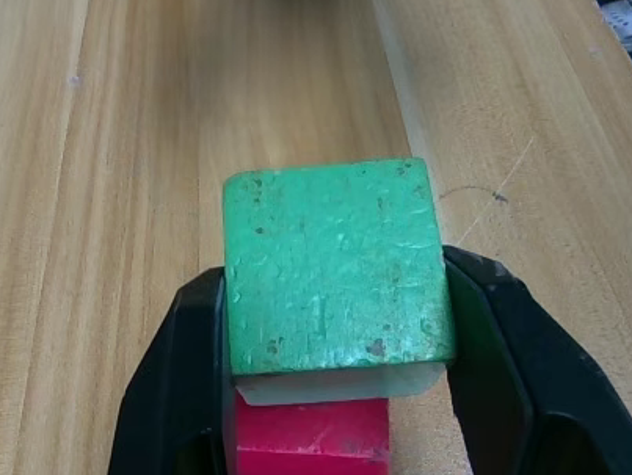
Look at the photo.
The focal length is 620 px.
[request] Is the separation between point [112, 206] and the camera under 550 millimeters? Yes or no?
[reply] Yes
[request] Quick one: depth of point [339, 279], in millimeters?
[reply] I'd estimate 111 millimeters.
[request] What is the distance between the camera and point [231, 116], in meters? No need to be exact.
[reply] Its depth is about 0.25 meters.
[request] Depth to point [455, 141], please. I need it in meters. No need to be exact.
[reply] 0.24 meters or so.
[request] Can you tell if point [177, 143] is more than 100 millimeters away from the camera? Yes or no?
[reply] Yes
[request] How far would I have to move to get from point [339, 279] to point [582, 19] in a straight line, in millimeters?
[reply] Around 213 millimeters, point to point.
